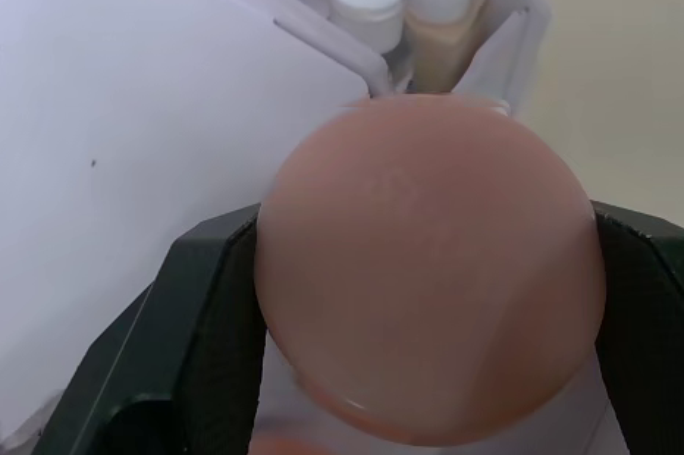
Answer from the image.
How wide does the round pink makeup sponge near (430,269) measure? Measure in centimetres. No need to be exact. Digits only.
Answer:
5
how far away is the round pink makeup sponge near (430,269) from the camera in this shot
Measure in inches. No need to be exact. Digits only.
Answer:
3
